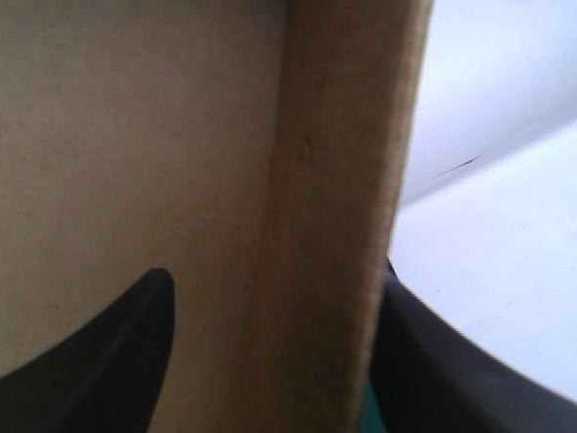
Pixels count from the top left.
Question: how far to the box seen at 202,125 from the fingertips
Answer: ~7.4 cm.

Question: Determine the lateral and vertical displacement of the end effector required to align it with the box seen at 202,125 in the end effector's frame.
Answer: Left by 2.4 cm / up by 3.0 cm.

